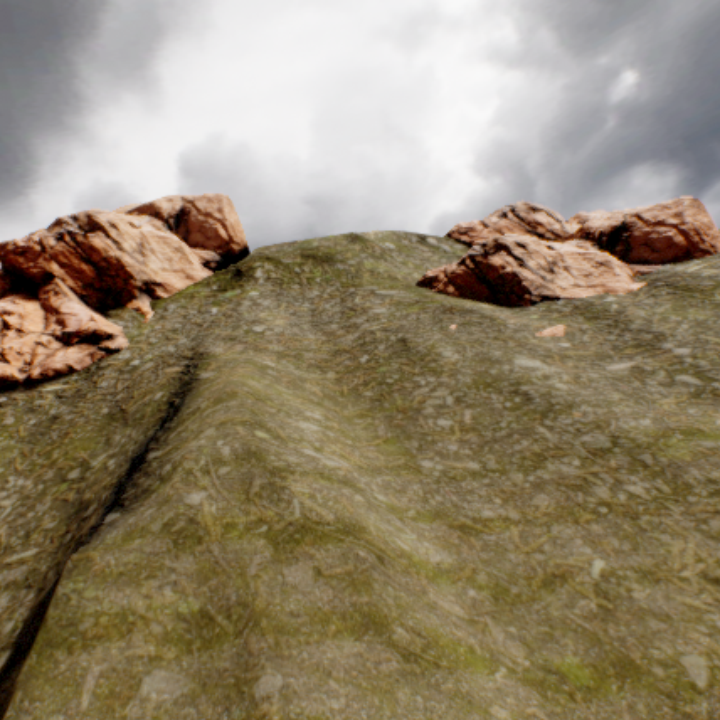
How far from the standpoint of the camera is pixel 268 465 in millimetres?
20773

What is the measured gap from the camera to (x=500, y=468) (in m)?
23.9

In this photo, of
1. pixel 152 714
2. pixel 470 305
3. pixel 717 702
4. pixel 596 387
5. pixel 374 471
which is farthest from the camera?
pixel 470 305

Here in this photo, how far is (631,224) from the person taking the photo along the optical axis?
160 ft

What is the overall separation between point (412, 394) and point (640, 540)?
1432cm

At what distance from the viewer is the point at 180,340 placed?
44.2 m

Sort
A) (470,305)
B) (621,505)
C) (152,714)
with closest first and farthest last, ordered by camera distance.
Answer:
(152,714) → (621,505) → (470,305)

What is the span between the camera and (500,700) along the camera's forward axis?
44.5ft

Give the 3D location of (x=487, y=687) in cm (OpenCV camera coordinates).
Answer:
(319, 825, 1388)

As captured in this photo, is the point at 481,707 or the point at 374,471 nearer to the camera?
the point at 481,707

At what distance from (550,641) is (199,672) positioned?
9.77 metres

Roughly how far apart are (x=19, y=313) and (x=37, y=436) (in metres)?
16.5

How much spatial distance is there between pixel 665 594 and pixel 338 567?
10099 mm

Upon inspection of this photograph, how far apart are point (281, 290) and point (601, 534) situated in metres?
39.6

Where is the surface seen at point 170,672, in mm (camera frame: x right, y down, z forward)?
(-4747, 7784, 13540)

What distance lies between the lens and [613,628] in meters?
16.0

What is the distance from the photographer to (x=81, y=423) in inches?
1422

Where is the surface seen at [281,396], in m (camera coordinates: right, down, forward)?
(-4.26, 1.92, 29.07)

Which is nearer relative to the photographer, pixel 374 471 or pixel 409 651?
pixel 409 651

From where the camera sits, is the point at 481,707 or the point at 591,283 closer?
the point at 481,707

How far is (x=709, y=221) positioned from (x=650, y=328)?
18504 mm

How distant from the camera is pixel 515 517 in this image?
825 inches

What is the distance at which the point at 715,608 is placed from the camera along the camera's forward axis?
16381mm
